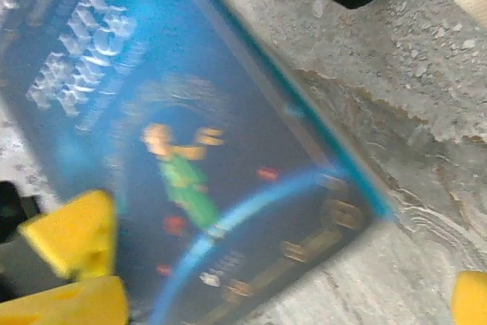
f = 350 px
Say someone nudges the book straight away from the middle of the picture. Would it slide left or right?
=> left
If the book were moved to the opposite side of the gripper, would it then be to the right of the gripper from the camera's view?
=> yes
